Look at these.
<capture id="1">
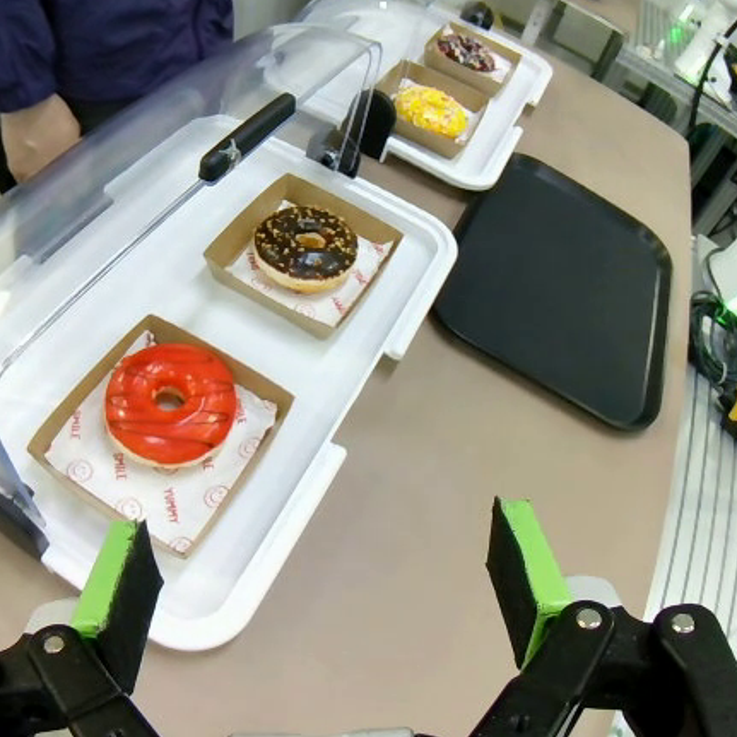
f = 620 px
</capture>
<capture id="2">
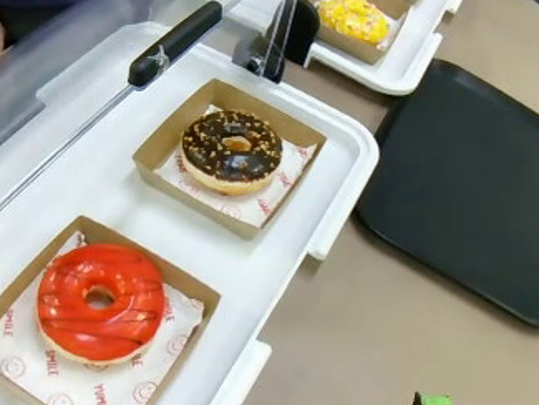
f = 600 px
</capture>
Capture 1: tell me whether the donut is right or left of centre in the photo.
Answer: left
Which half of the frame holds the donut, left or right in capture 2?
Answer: left
